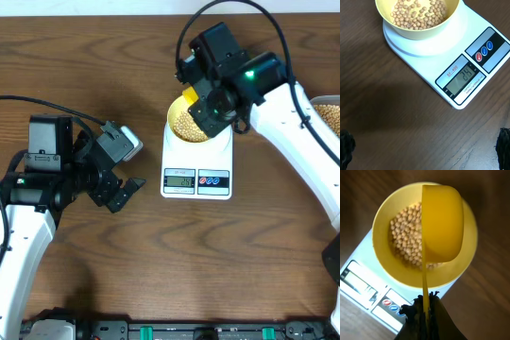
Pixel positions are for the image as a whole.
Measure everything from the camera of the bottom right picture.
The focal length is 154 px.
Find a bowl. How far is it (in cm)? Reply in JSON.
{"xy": [469, 241], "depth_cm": 18.3}
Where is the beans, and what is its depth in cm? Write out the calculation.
Location: (405, 233)
Edge pixels: (405, 208), (406, 263)
Apparent span = sqrt((406 - 405)^2 + (263 - 208)^2) = 55 px
True span: about 7.4 cm
Distance = focal length * true span / apparent span = 154 * 7.4 / 55 = 20.7 cm
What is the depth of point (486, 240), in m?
0.261
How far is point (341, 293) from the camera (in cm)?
24.5
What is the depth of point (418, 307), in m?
0.077
